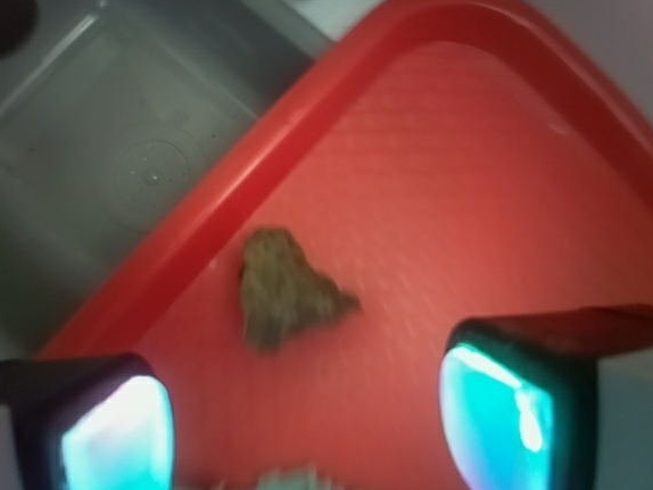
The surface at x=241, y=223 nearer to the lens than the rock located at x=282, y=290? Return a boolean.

false

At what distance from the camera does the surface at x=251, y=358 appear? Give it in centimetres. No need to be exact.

13

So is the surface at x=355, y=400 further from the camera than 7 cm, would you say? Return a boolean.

true

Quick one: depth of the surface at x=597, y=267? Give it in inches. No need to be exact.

6

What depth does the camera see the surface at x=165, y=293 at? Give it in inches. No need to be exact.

5

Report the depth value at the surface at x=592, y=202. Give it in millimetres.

156

